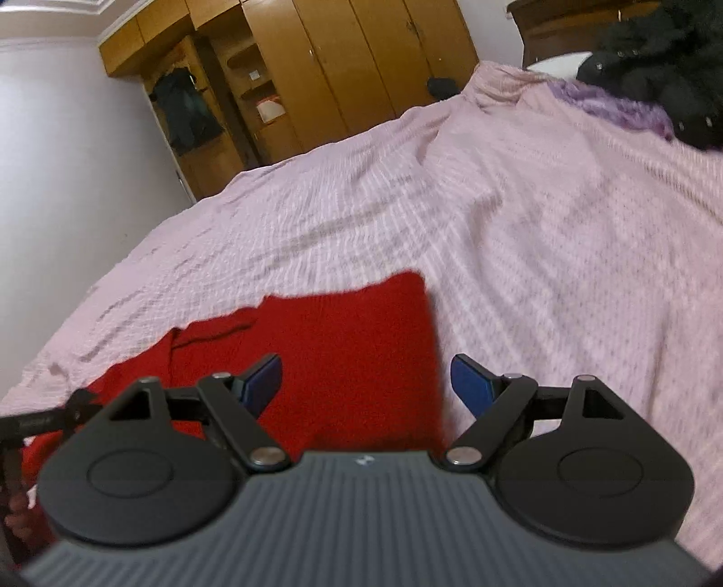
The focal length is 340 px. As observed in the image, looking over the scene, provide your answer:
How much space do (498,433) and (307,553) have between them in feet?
0.153

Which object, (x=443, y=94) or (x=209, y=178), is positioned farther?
(x=209, y=178)

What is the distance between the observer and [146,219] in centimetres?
252.7

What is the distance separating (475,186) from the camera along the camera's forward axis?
0.403m

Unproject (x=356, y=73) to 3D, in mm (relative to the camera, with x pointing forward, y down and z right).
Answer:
(2249, -1624, -88)

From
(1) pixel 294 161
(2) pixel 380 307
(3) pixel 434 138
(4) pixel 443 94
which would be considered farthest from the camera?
(4) pixel 443 94

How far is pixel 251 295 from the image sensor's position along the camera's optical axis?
1.241ft

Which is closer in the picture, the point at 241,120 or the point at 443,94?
the point at 443,94

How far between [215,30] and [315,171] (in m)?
2.722

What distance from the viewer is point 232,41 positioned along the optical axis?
2411mm

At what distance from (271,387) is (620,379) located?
168 millimetres

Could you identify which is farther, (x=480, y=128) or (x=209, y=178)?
(x=209, y=178)

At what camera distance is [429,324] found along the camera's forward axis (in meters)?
0.209

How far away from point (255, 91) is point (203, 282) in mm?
2864

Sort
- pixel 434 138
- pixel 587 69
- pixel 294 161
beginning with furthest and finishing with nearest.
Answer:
pixel 294 161, pixel 434 138, pixel 587 69

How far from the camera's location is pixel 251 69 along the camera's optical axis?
2.607 meters

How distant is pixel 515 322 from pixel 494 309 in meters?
0.017

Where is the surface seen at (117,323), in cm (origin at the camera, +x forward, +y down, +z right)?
(47.5, 7.3, -44.3)

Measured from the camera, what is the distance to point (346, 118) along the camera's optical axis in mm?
2433

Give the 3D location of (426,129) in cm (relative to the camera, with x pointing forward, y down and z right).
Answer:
(89.6, -44.4, 17.0)

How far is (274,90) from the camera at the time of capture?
253.0 cm

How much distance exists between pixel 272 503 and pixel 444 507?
0.090 ft

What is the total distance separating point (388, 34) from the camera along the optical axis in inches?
82.17
